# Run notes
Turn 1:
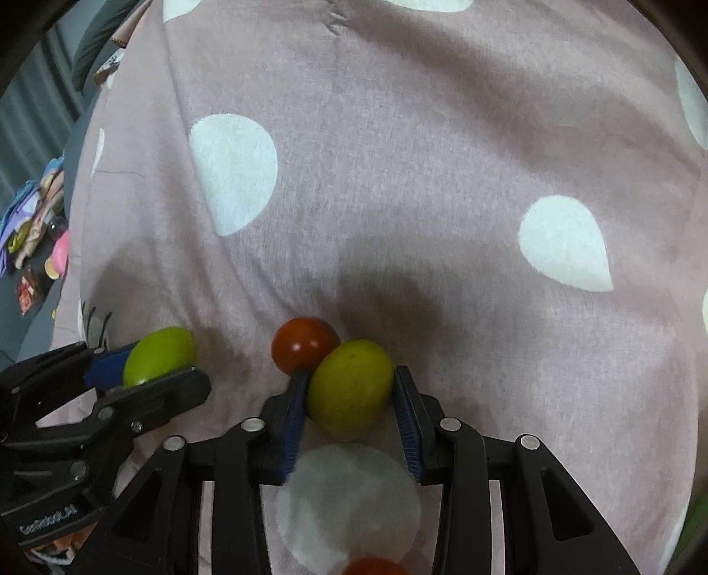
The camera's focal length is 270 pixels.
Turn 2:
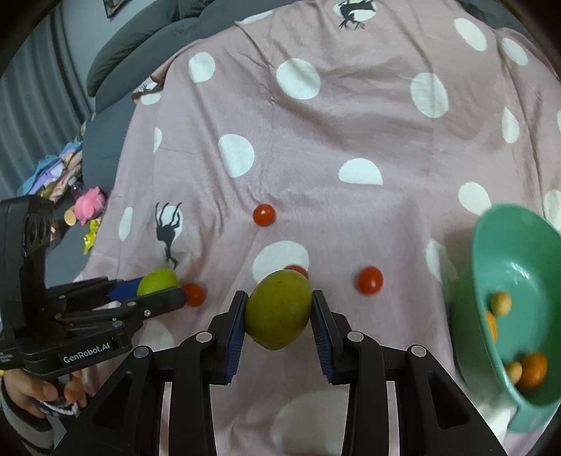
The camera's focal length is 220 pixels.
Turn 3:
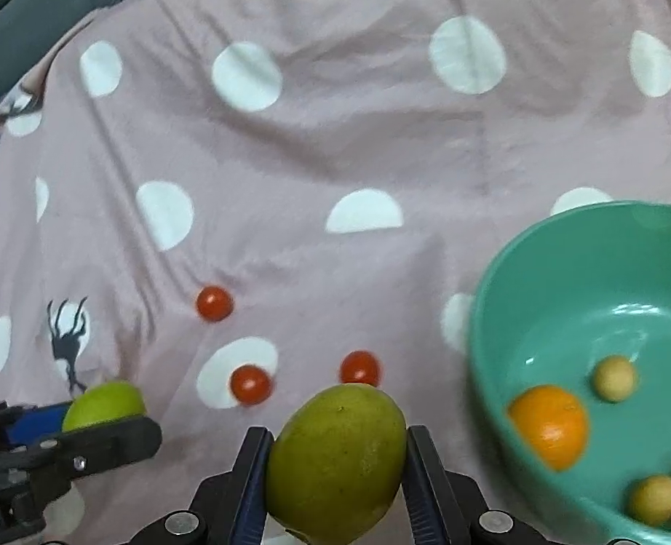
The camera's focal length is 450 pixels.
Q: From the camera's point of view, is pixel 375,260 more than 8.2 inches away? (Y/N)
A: Y.
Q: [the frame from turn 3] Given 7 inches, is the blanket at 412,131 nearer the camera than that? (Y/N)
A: N.
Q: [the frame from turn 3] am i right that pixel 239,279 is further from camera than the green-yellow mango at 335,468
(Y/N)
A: Y.
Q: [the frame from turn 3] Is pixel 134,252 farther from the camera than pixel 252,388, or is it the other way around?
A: Looks like pixel 134,252.
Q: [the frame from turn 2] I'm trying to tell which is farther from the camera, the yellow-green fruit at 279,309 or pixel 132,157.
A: Pixel 132,157, I'd say.
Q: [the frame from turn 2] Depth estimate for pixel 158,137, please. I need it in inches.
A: Roughly 12.5 inches from the viewpoint.
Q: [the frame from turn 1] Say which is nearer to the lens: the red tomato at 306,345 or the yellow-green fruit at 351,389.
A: The yellow-green fruit, by the look of it.
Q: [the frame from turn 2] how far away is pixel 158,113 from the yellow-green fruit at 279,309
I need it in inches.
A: Just about 16.8 inches.
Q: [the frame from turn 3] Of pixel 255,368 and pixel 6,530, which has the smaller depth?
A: Pixel 6,530 is closest.
